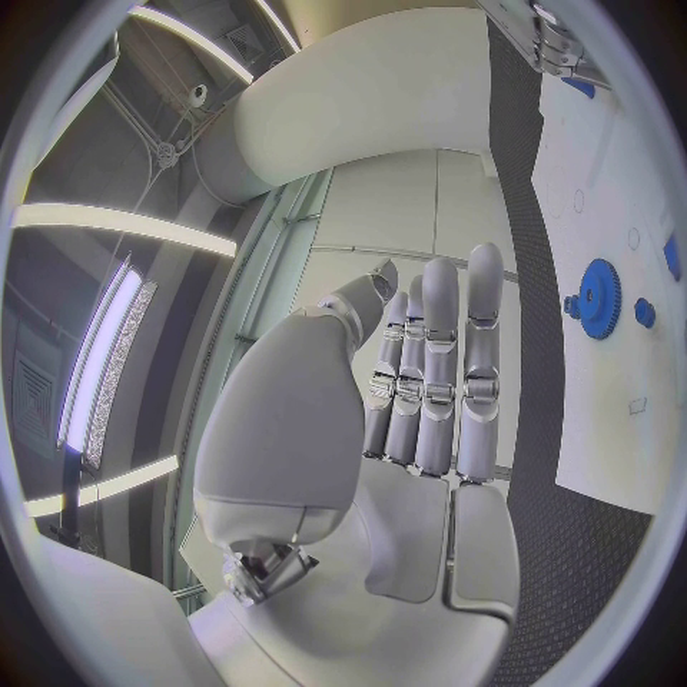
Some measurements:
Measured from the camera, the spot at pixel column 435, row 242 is 105.4 cm away.
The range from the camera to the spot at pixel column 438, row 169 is 115.5 cm.
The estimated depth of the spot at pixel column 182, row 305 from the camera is 137.8 cm.
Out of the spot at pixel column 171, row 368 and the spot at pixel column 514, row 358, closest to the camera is the spot at pixel column 514, row 358.
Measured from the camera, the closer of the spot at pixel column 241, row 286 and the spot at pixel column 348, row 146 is the spot at pixel column 348, row 146.
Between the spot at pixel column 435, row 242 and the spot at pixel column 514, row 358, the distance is 70.6 cm.
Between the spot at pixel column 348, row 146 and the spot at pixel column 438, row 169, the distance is 69.7 cm.
